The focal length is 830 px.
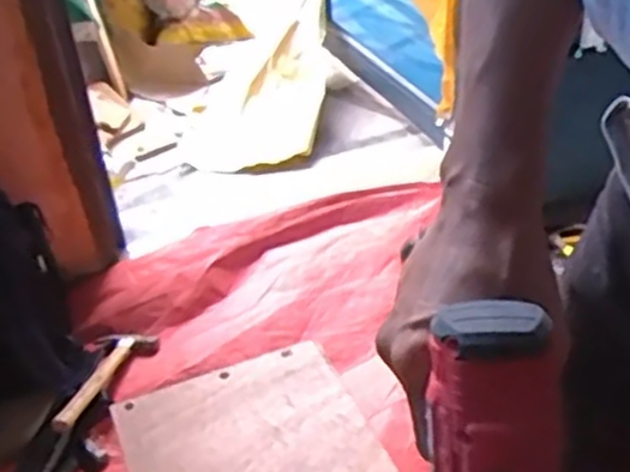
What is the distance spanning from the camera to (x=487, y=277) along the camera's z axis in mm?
383

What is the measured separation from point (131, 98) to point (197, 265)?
104.8 cm

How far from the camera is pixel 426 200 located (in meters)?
1.967

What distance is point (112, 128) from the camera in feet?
8.231

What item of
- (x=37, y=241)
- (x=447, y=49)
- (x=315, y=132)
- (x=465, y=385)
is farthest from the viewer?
(x=315, y=132)

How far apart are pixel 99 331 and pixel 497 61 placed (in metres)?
1.427

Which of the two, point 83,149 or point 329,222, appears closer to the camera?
point 83,149

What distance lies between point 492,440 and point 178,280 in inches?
57.77

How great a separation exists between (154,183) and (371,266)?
33.36 inches

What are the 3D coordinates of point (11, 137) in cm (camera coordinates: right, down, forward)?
(-64.6, -21.1, 174.3)

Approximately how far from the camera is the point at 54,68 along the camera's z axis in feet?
5.164

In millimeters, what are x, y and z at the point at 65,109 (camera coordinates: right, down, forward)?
(-489, -248, 1608)

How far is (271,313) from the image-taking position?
1.665 meters

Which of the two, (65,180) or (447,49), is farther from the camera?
(447,49)

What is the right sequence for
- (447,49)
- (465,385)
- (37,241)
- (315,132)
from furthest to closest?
(315,132), (447,49), (37,241), (465,385)

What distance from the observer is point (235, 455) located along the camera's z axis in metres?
0.646

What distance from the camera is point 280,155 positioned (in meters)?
2.503

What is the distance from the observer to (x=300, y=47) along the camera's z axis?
262.7 centimetres

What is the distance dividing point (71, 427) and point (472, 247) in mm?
1202

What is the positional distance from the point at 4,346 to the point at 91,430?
0.341 metres

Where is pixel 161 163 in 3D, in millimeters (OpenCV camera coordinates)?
(-451, -213, 2416)

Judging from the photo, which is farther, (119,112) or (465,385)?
(119,112)

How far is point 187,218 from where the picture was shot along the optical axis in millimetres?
2224
